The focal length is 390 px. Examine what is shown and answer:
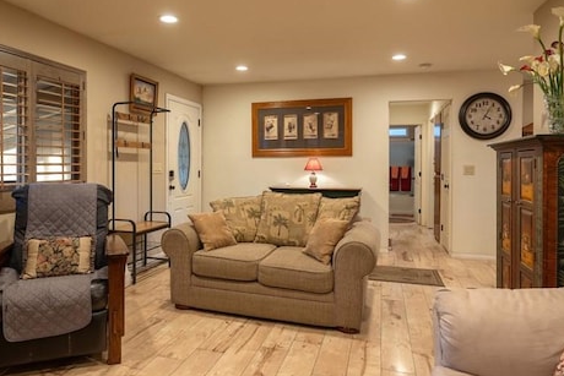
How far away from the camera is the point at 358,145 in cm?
550

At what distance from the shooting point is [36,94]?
3009 mm

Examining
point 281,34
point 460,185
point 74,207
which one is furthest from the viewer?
point 460,185

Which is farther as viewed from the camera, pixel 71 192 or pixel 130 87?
pixel 130 87

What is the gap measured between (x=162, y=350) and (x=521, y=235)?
234cm

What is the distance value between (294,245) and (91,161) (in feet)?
6.90

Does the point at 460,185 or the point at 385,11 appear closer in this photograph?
the point at 385,11

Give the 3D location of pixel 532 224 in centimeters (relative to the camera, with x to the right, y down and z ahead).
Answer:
(137, 20, 226)

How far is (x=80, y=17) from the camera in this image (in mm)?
3059

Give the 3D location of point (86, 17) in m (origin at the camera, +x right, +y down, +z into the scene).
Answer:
(-1.63, -1.42, 3.06)

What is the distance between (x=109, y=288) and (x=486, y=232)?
15.1ft

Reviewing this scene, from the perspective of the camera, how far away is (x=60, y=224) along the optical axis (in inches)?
105

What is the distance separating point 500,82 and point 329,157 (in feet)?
7.58

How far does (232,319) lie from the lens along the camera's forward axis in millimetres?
3125

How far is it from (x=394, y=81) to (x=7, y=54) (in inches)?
174

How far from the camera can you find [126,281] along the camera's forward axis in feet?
12.5

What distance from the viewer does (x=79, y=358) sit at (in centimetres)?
239

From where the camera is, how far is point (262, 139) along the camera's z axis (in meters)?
5.84

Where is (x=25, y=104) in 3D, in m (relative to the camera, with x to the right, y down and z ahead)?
(-2.03, -0.66, 2.91)

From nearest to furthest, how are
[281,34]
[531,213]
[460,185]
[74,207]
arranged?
[531,213], [74,207], [281,34], [460,185]

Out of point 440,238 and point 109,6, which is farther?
point 440,238

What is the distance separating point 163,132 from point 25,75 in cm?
210

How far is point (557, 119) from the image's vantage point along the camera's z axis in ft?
7.59
